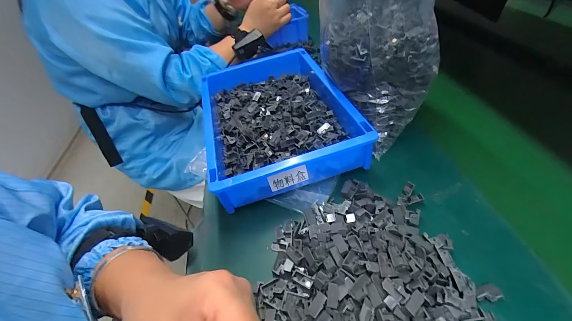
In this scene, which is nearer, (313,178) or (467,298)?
(467,298)

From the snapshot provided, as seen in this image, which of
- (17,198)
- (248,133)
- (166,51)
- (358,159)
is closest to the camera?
(17,198)

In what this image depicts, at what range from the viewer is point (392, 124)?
376 millimetres

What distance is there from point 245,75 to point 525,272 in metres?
0.490

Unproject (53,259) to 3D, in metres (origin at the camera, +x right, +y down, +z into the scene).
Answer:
(-0.163, 0.069, 0.185)

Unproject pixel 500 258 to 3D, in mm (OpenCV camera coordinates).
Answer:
(213, 97, 262)

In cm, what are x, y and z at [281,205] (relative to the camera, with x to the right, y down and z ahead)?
(-0.6, 5.9, 35.0)

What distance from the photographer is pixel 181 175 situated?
730 mm

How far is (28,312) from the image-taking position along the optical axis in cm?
16.5

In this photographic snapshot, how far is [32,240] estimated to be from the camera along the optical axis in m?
0.184

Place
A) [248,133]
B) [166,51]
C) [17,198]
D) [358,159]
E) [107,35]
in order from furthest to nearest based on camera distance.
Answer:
1. [166,51]
2. [107,35]
3. [248,133]
4. [358,159]
5. [17,198]

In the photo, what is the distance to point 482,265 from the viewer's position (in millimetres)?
262

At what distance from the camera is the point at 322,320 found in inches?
9.33

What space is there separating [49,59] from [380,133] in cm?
70.4

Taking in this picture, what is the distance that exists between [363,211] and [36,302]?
0.284m

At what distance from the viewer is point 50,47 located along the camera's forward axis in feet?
1.794

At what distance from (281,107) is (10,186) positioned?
0.331 metres

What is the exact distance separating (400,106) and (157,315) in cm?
35.8

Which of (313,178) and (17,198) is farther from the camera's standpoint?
(313,178)

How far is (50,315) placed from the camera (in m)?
0.172

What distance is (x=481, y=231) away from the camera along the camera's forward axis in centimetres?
28.3

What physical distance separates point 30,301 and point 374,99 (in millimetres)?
393

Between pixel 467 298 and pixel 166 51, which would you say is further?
pixel 166 51
